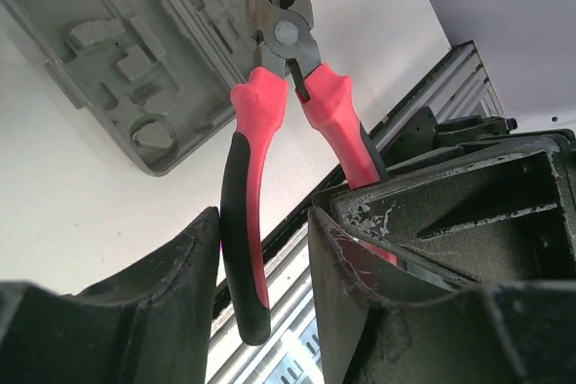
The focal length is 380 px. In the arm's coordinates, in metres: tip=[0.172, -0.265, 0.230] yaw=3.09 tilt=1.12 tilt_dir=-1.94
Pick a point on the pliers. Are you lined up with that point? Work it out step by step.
Pliers: at (280, 14)
Going straight down, the gripper lands at: (129, 223)
Offset right in the image ≈ -0.001 m
Offset up in the image ≈ 0.079 m
Image right, in the arm's axes = (cos(yaw), sin(yaw)) = (cos(3.09), sin(3.09)) = (-0.999, 0.052)
Image up, in the arm's axes = (-sin(yaw), cos(yaw)) = (-0.052, -0.999)
Move = offset right × image right + offset up × image up = -0.001 × (-0.999, 0.052) + 0.079 × (-0.052, -0.999) = (-0.003, -0.079) m
Target = tip + move = (0.172, -0.265) + (-0.003, -0.079) = (0.169, -0.344) m
Length of the move = √((-0.003)² + (-0.079)²) = 0.079 m
Lined up (within 0.02 m)? 0.079 ≥ 0.02, so no
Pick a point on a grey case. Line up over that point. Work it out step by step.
Grey case: at (134, 18)
Going straight down, the gripper lands at: (129, 223)
Offset right in the image ≈ -0.008 m
Offset up in the image ≈ 0.183 m
Image right, in the arm's axes = (cos(yaw), sin(yaw)) = (cos(3.09), sin(3.09)) = (-0.999, 0.052)
Image up, in the arm's axes = (-sin(yaw), cos(yaw)) = (-0.052, -0.999)
Move = offset right × image right + offset up × image up = -0.008 × (-0.999, 0.052) + 0.183 × (-0.052, -0.999) = (-0.002, -0.183) m
Target = tip + move = (0.172, -0.265) + (-0.002, -0.183) = (0.170, -0.448) m
Length of the move = √((-0.002)² + (-0.183)²) = 0.183 m
Lined up already (within 0.02 m)? 0.183 ≥ 0.02, so no
